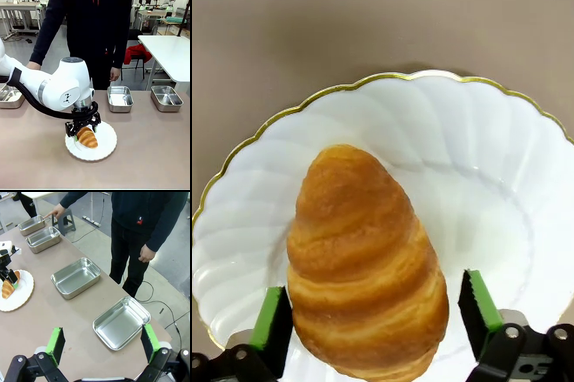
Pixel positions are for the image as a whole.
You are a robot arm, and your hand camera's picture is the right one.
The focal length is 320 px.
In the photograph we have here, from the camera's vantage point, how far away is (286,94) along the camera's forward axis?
11.4 centimetres

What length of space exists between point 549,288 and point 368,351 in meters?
0.129

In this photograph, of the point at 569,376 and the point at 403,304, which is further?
the point at 403,304

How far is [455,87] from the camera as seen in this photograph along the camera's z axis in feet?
0.358

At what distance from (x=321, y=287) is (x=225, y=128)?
7.4cm

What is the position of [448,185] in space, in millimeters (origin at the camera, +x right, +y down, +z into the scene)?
(28, -3, 134)

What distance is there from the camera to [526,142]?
0.409 feet

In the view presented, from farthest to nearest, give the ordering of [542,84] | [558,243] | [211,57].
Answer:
[558,243] > [542,84] > [211,57]

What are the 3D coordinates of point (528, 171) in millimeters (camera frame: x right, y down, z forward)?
(66, -9, 133)

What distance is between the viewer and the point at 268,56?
10.6 cm

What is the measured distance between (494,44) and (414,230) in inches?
3.28

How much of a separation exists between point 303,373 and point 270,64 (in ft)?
0.595

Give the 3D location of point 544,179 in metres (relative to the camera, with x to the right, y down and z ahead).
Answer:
(0.076, -0.006, 0.136)

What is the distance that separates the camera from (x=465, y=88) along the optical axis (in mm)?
110

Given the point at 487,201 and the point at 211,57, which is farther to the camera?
the point at 487,201

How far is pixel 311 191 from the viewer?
3.88 inches

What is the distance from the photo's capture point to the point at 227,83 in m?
0.108

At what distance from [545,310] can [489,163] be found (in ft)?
0.395

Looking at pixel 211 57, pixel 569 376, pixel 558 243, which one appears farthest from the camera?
pixel 558 243

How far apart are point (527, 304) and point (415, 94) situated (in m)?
0.148

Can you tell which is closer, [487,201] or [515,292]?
[487,201]

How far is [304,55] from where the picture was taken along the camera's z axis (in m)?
0.109

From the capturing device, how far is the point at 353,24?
0.349 feet
